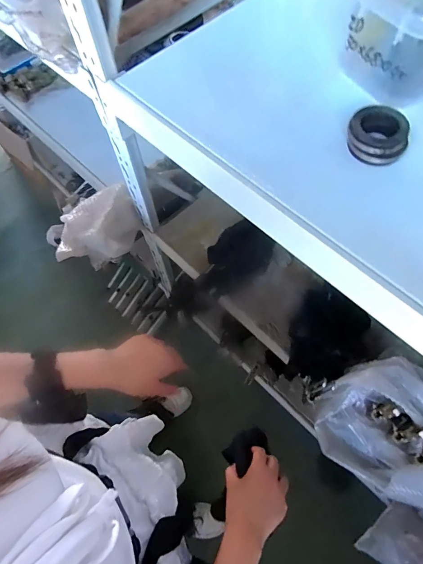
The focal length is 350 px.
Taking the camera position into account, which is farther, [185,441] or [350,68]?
[185,441]

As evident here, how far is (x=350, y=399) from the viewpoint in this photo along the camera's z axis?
0.55 metres

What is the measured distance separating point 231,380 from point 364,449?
69.3 cm

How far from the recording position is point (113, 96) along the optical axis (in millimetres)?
482

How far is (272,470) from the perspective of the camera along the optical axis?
0.49 metres

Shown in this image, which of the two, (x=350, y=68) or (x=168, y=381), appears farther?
(x=168, y=381)

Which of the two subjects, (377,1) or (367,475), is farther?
(367,475)

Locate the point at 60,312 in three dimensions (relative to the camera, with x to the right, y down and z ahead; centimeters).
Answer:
(-71.4, 14.7, 161.9)

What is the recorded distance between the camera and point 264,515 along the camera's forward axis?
17.27 inches

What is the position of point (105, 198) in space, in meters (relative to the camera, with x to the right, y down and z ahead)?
(-0.218, -0.172, 0.709)

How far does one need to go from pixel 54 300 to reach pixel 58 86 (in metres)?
0.96

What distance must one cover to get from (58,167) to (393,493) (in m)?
1.40

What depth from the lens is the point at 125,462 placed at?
0.40 meters

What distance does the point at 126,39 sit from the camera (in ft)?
1.62

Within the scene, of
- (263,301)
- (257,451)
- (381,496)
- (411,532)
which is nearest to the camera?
(257,451)

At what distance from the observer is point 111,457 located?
0.39 metres

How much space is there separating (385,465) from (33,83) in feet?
4.17

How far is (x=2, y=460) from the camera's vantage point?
0.648 feet

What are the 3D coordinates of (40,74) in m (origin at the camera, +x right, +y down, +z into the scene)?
(-0.505, -0.612, 1.014)

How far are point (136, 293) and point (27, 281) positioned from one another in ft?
2.02

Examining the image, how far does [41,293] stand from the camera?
5.455ft

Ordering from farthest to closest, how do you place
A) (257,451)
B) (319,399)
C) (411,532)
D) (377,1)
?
(411,532) → (319,399) → (257,451) → (377,1)

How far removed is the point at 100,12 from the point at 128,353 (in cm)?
42.2
